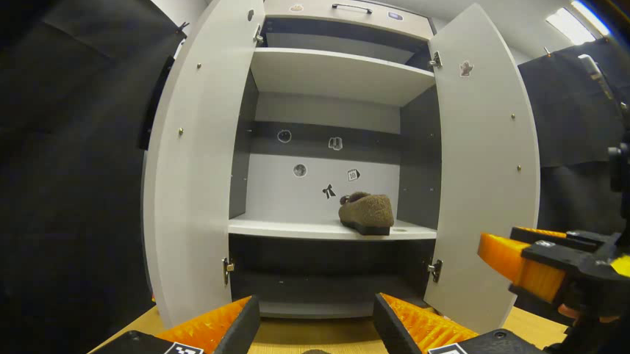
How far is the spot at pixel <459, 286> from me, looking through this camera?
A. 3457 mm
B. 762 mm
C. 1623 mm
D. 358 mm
D. 358 mm
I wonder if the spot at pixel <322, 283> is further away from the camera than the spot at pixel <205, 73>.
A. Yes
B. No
A. Yes
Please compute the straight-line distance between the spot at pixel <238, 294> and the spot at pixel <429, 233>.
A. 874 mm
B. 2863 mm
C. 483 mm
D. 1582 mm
C. 483 mm
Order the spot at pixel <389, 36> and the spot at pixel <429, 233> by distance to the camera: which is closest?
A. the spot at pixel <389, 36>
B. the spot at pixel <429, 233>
B. the spot at pixel <429, 233>
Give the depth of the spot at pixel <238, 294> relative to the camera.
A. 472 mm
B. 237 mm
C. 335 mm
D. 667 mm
A. 472 mm
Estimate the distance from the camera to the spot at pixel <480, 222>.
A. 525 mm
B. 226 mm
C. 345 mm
C. 345 mm
